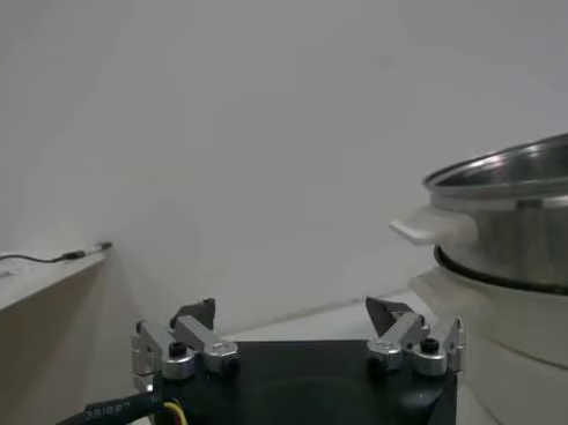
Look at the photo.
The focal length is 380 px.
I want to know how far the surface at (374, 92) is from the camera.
640 millimeters

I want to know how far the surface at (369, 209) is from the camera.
667 millimeters

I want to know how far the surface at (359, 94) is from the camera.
641 millimeters

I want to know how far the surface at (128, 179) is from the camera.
670 millimeters

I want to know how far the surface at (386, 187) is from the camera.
661 millimeters

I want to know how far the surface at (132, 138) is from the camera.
660 millimeters

